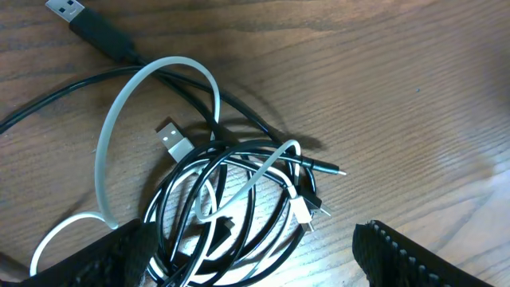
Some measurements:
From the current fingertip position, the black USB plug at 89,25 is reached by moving 0.085 meters left, 0.069 meters up and 0.074 meters forward.
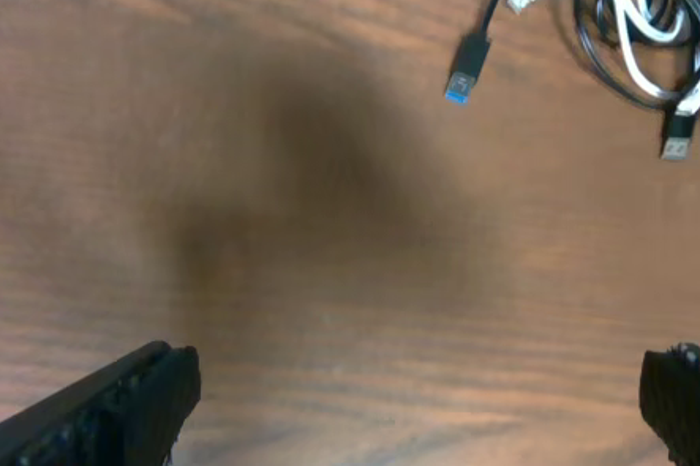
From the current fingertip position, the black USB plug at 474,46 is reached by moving 0.029 meters right, 0.019 meters up and 0.223 meters forward.
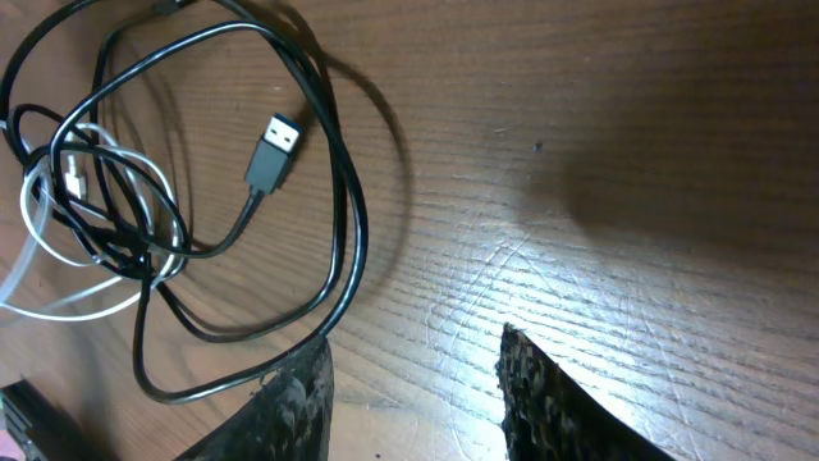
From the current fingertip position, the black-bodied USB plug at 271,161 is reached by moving 0.057 meters left, 0.024 meters up and 0.097 meters forward.
